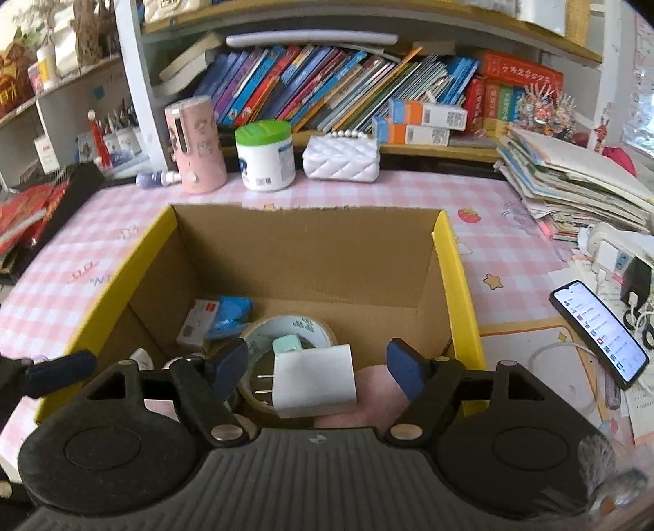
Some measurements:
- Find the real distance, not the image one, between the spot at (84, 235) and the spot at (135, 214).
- The distance from the spot at (84, 235) to the spot at (135, 214) is 0.115 meters.
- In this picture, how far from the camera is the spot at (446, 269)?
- Along the camera's viewing axis, the spot at (446, 269) is 0.194 meters out.
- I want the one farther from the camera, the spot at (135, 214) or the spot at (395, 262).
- From the camera's viewpoint, the farther of the spot at (135, 214) and the spot at (395, 262) is the spot at (135, 214).
